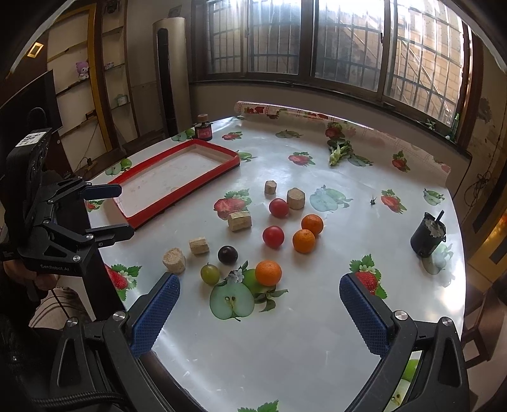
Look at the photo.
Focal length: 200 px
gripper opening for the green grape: 0.03 m
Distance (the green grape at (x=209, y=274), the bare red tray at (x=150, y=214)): 0.18 m
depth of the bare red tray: 0.33 m
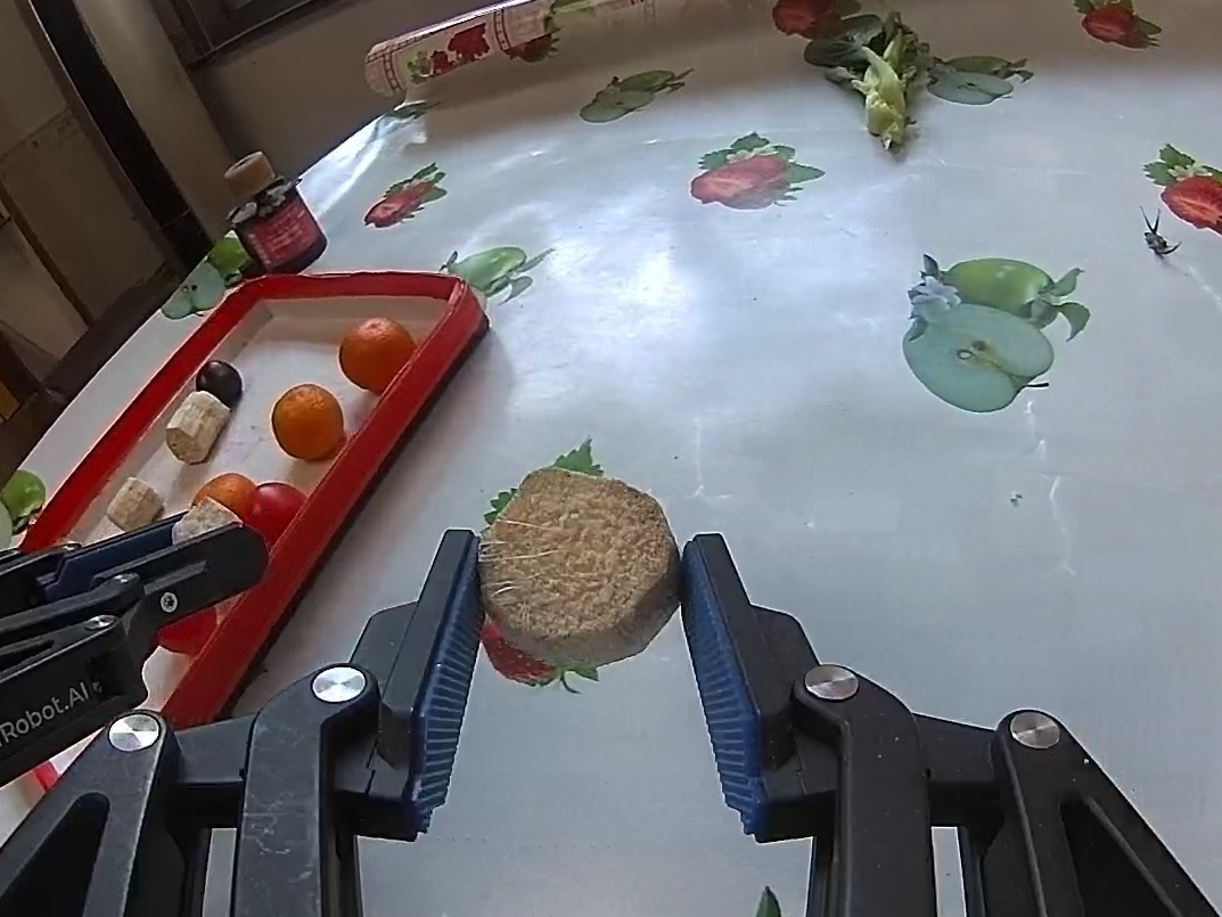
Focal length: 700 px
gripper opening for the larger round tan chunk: 0.04 m
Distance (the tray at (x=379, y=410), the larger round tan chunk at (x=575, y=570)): 0.18 m
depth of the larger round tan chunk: 0.12 m
